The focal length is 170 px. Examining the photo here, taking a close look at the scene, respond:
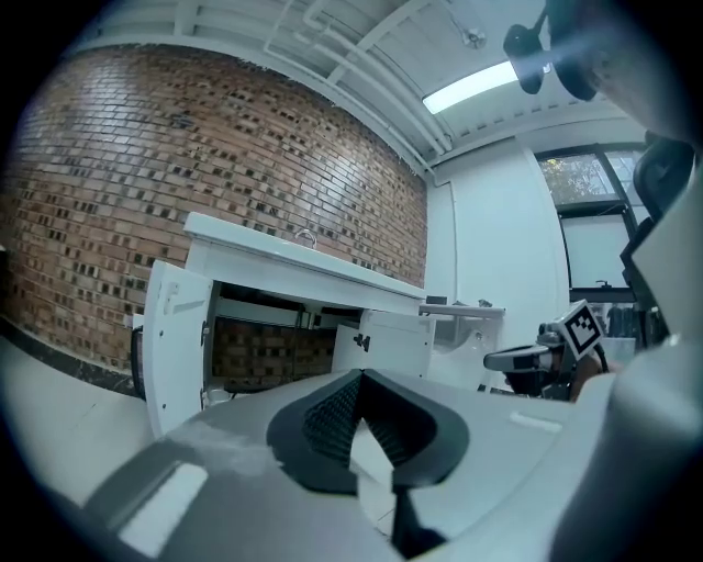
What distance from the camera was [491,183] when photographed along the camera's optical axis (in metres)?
1.296

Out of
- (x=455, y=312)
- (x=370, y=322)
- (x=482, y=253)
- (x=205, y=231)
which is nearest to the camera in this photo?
(x=205, y=231)

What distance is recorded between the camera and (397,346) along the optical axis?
1.690ft

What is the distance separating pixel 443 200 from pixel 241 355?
236.8 cm

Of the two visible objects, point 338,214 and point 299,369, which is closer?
point 299,369

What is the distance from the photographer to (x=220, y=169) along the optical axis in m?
0.659

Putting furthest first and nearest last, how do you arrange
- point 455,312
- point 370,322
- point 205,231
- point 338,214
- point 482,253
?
1. point 482,253
2. point 338,214
3. point 455,312
4. point 370,322
5. point 205,231

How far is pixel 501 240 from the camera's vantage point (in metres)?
1.204

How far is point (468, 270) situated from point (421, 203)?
38.13 inches

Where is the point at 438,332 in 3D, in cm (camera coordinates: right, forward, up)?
(82.0, 148.7, -47.6)

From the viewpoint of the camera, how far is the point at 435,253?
171.6cm

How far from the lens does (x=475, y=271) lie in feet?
4.453

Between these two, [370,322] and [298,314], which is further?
[298,314]

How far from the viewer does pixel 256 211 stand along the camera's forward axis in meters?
0.799

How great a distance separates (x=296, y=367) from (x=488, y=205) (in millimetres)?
2178

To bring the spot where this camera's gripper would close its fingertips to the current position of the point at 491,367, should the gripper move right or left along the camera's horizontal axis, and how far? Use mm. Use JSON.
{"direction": "right", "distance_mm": 211}

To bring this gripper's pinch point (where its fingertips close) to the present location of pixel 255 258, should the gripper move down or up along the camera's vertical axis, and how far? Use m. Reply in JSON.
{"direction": "up", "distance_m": 0.122}

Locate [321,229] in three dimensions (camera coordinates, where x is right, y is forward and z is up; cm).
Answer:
(-21.8, 103.9, 34.9)

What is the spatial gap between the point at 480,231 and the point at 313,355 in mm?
1822

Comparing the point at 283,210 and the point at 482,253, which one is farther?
the point at 482,253

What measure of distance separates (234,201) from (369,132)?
4.894ft

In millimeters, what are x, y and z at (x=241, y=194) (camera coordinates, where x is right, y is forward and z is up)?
(-625, 743, 489)

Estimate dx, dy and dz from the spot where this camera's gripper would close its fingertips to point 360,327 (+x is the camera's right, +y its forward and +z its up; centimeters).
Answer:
(1.7, 56.5, -13.1)

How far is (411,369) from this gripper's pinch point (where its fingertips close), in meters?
0.429

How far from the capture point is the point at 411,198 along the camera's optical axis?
168.2 cm

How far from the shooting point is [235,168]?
709mm

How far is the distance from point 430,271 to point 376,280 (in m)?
1.333
